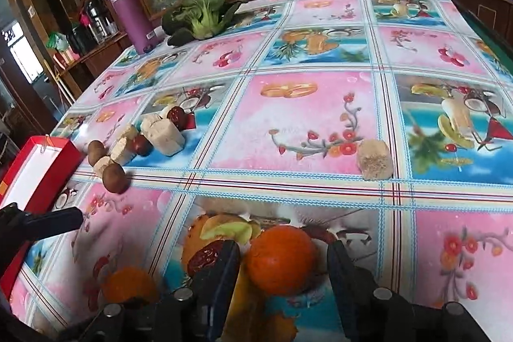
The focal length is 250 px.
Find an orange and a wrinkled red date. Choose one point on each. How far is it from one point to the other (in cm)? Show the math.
Orange: pixel (280, 259), depth: about 10.2 cm
Wrinkled red date: pixel (205, 257), depth: about 12.3 cm
Difference across the image: about 4.0 cm
Depth difference = 12.3 - 10.2 = 2.1 cm
Total distance = sqrt(difference across the image^2 + depth difference^2) = sqrt(4.0^2 + 2.1^2) = 4.5 cm
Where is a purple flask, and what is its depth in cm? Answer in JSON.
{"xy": [138, 35], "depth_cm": 43.9}
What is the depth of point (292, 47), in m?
0.284
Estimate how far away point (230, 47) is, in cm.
33.0
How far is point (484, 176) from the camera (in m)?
0.130
